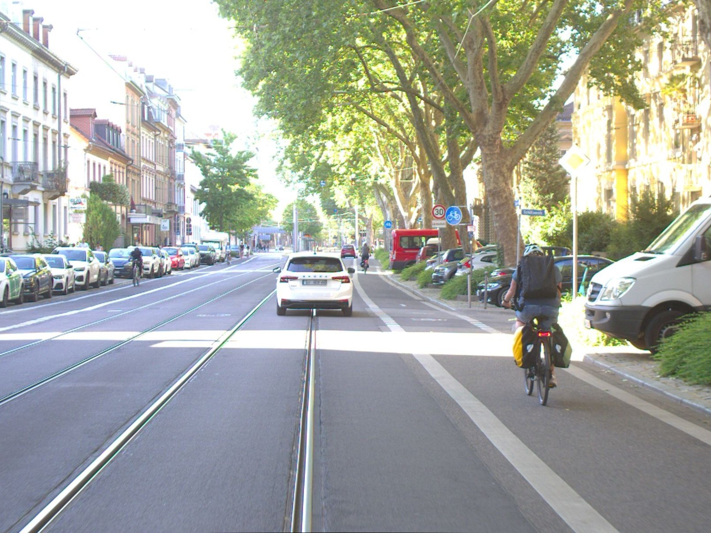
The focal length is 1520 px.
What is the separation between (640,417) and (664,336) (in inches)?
217

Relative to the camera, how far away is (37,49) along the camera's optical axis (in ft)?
260

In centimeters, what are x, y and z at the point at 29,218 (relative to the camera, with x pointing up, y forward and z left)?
(244, 7775, 1673)

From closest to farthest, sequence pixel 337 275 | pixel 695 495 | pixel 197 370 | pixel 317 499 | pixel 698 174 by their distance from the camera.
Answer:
1. pixel 317 499
2. pixel 695 495
3. pixel 197 370
4. pixel 337 275
5. pixel 698 174

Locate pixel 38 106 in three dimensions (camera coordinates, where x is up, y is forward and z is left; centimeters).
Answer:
(833, 7944, 1661)

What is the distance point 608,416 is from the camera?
14.9 metres

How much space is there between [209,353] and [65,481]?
11.8 m

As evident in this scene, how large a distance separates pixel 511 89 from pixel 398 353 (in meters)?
25.5

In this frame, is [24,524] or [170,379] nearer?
[24,524]

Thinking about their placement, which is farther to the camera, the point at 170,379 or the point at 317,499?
the point at 170,379

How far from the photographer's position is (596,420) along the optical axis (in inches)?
571

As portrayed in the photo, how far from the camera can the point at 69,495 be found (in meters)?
9.48

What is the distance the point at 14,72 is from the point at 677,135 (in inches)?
1290

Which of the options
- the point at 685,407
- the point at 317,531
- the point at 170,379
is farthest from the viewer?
the point at 170,379

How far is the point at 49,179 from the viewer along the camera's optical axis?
77.0m

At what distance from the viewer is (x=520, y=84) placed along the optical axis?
47.3 meters

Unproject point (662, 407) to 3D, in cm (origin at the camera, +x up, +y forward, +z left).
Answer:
(-147, 1602, -321)

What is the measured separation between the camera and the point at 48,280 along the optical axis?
47994 mm

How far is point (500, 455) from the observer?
11.8 meters

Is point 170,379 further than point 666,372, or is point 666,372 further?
point 666,372

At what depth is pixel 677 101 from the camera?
242 feet

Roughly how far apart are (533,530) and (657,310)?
1194 centimetres

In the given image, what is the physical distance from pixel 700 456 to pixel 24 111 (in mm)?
67450
